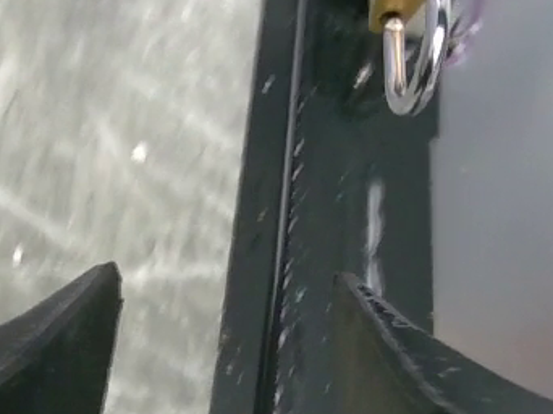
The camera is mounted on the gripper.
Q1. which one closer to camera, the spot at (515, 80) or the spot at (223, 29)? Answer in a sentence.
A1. The spot at (223, 29) is nearer.

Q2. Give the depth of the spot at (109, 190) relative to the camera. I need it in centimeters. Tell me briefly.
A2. Approximately 41.7 cm.

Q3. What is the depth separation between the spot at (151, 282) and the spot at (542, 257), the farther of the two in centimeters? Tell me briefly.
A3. Estimated 11.6 cm.

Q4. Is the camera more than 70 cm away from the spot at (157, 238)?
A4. no

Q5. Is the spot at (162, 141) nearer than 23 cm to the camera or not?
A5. no

